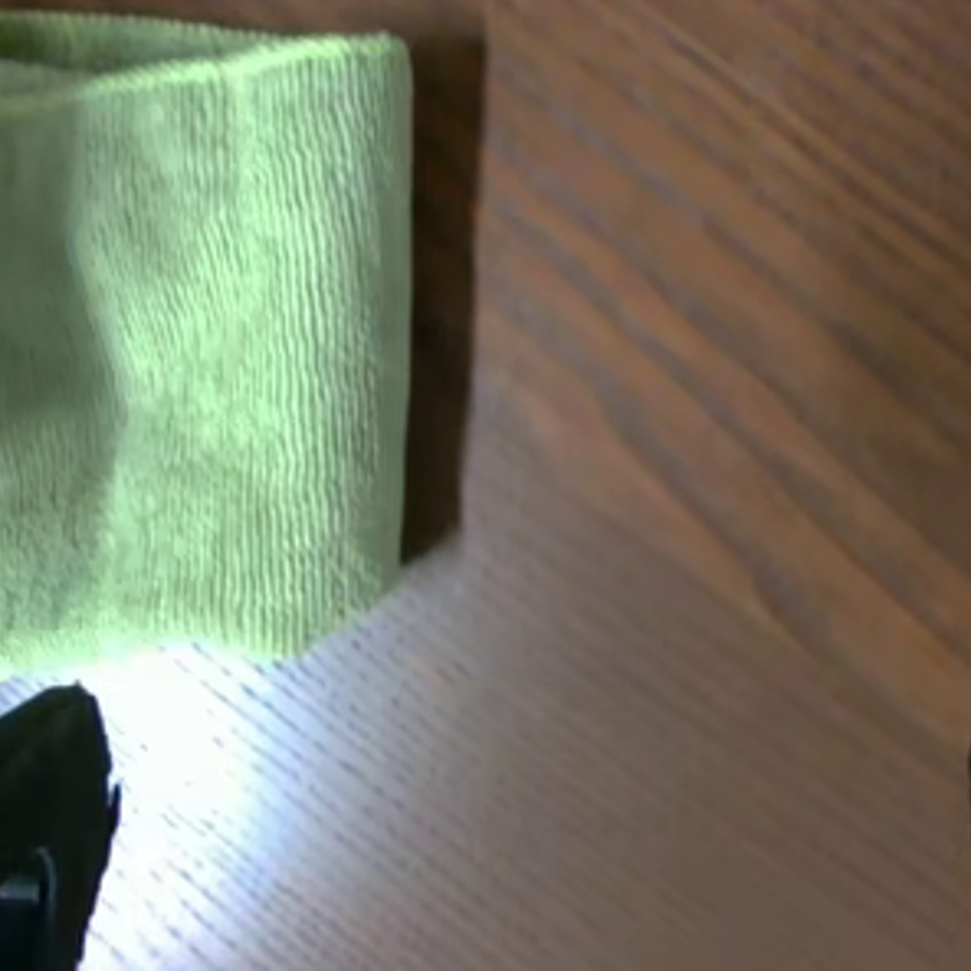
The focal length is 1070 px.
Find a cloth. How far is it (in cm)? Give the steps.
Pixel: (50, 369)
Edges: (27, 14), (27, 670)
Size in the image = 670 - 14 = 656 px
Real size ≈ 14.4 cm
Depth = focal length × real size / size in the image = 1070 × 14.4 / 656 = 23.5 cm
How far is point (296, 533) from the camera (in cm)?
20.7
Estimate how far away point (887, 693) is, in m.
0.226
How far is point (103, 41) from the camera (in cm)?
23.9
